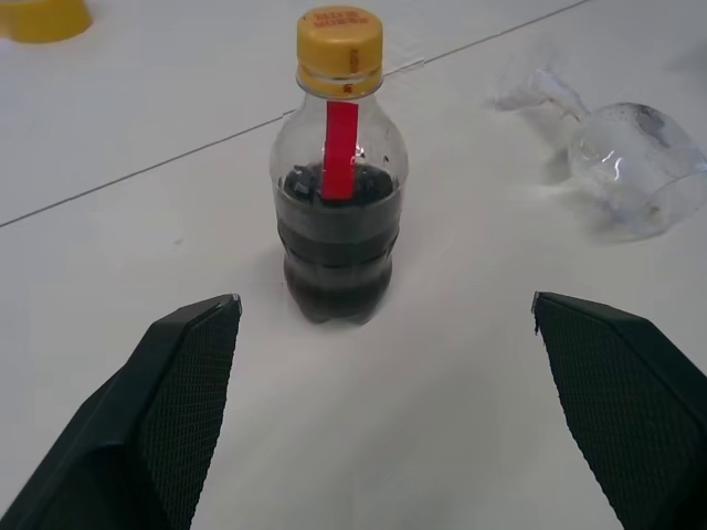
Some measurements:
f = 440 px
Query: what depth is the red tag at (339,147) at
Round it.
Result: 16 cm
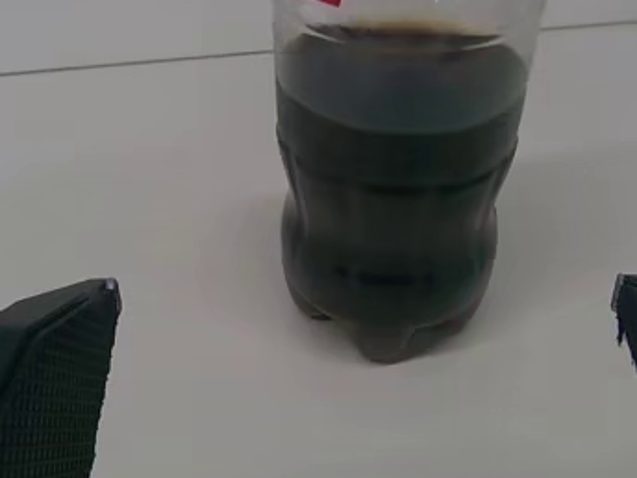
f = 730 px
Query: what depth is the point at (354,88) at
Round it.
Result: 16 cm
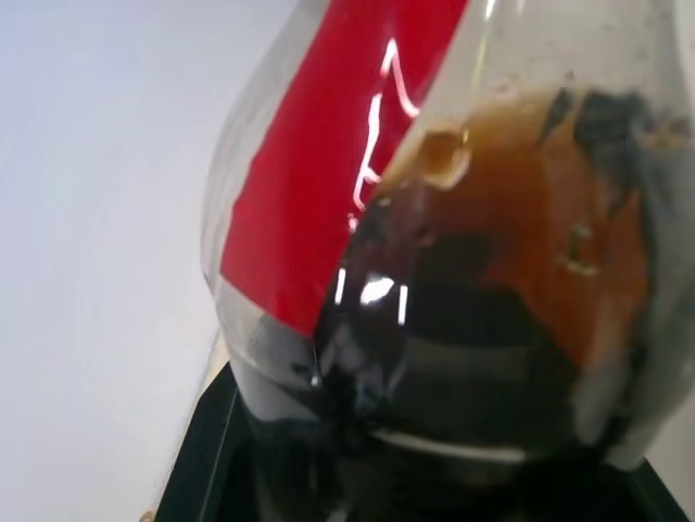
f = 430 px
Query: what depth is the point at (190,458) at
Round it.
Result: 6 cm
